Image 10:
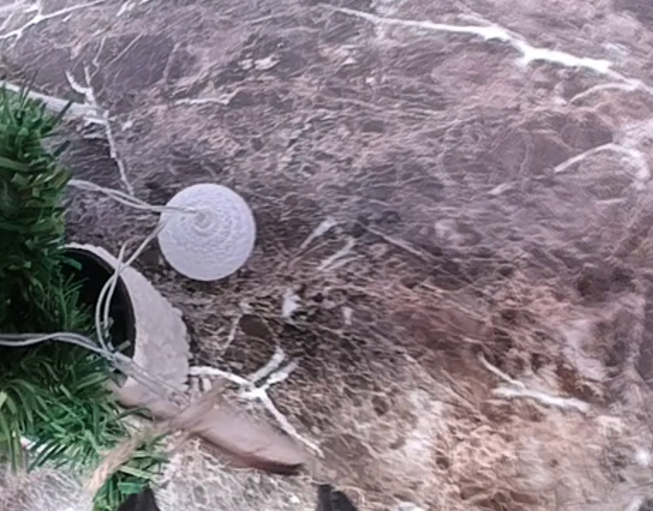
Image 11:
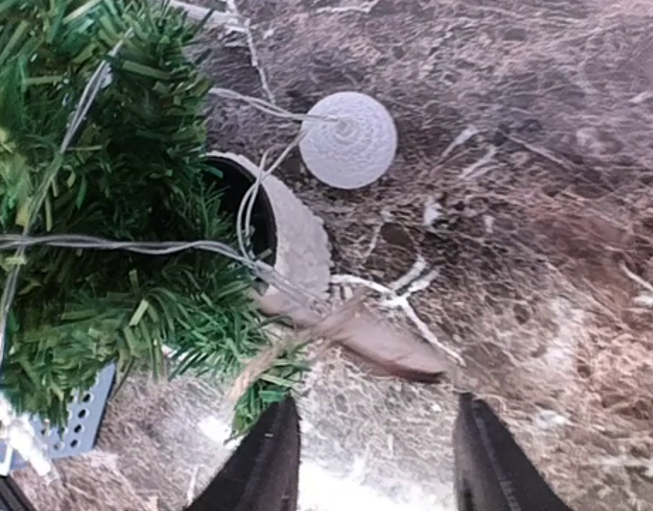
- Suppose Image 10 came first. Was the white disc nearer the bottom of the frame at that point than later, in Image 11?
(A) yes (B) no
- A
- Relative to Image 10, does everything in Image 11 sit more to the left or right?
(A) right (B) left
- A
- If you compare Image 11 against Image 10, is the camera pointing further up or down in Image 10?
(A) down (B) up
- B
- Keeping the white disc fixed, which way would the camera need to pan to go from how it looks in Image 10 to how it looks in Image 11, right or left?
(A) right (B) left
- B
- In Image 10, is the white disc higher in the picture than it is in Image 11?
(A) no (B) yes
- A
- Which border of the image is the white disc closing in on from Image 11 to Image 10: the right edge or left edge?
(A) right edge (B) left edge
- B
